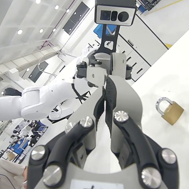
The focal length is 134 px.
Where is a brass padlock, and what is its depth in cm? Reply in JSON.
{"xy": [171, 111], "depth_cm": 28.5}
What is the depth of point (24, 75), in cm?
553.8
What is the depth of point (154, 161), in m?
0.062
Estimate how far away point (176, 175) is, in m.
0.060
